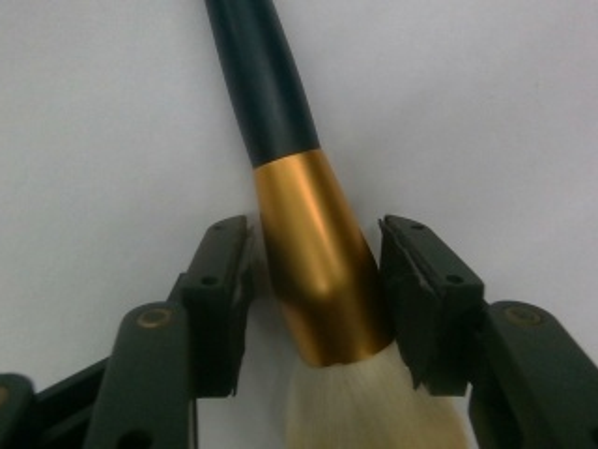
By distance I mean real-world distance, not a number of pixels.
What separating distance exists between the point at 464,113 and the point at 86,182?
10.3 cm

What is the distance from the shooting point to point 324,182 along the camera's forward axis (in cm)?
8.0

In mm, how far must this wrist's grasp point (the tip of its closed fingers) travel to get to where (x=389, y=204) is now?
25

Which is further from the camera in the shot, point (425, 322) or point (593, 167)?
point (593, 167)

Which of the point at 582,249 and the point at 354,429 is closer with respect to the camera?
the point at 354,429

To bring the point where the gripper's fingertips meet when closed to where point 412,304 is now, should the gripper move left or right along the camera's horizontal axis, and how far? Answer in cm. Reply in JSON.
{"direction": "right", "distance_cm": 1.8}

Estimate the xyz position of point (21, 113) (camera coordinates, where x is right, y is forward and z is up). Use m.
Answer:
(-0.067, 0.094, 0.027)

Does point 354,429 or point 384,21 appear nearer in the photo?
point 354,429

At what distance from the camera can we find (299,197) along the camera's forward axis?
3.10 inches

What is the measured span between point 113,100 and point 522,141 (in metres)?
0.114

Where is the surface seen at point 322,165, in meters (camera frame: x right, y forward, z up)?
(0.005, 0.082, 0.012)

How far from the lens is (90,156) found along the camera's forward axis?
9.8cm

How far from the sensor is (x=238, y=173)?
0.347 feet

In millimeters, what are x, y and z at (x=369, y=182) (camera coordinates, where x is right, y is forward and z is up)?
(19, 113, 12)

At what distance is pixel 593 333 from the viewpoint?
0.132 m

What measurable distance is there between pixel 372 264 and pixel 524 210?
0.214 feet

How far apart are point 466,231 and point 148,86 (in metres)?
0.096

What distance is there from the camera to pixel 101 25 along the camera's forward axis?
96 millimetres

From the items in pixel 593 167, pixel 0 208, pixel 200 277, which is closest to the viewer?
pixel 200 277

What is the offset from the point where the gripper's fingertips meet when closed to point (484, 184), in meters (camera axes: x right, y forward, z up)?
(0.050, 0.006, 0.019)

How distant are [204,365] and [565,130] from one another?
122 millimetres

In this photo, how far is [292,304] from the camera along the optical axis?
0.268 ft

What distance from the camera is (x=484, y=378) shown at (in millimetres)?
67

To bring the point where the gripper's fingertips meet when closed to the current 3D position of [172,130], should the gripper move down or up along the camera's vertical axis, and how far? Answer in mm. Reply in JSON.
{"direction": "up", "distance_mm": 32}

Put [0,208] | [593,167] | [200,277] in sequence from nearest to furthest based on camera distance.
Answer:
[200,277] → [0,208] → [593,167]

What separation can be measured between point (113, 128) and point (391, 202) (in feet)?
0.250

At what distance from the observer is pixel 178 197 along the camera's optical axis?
0.339 feet
